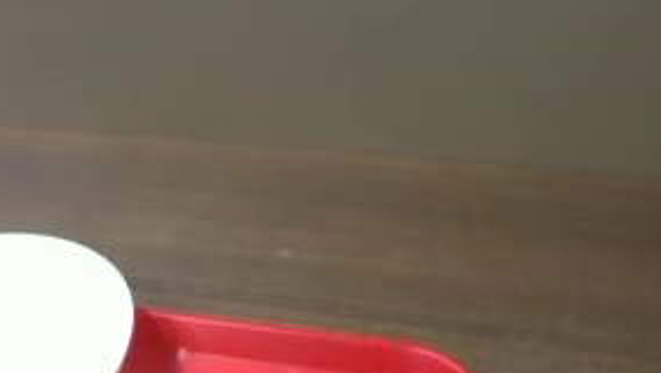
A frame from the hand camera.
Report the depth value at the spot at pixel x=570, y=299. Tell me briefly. I'd estimate 44.4 centimeters.
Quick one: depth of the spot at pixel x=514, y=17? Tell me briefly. I'd say 56.4 centimeters.
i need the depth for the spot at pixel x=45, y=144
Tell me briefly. It's about 67.7 centimeters away.
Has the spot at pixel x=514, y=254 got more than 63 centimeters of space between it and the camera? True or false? false
